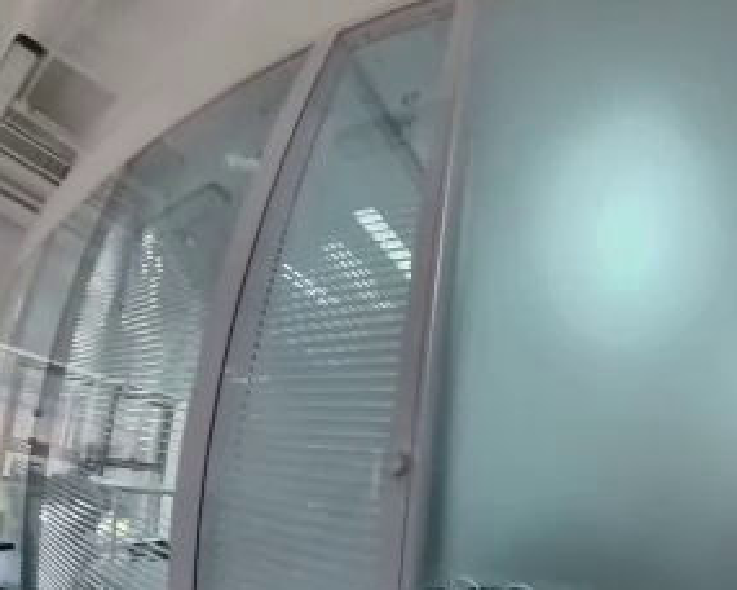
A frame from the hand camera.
Query: How far from point (239, 200) is point (471, 195)?
(A) 55.8 centimetres (B) 108.4 centimetres
Result: (A)
Query: Of point (115, 285) and point (717, 89), which has the smaller depth?
(A) point (717, 89) (B) point (115, 285)
Result: (A)
Query: Is it more than 30 centimetres from the camera to point (567, 332)?
(A) No (B) Yes
Result: (B)
Query: between point (239, 200) and point (471, 195) which is further from camera
(A) point (239, 200) (B) point (471, 195)
Result: (A)
Query: Please tell me whether point (655, 84) or point (109, 469) is farther from the camera.
(A) point (109, 469) (B) point (655, 84)
Result: (A)
Query: Any idea how far point (109, 469) is from point (655, 84)?
(A) 132.7 centimetres (B) 64.2 centimetres
Result: (A)
Query: From point (717, 89), how far is point (567, 332)?
(A) 49.4 centimetres (B) 102.2 centimetres
Result: (A)
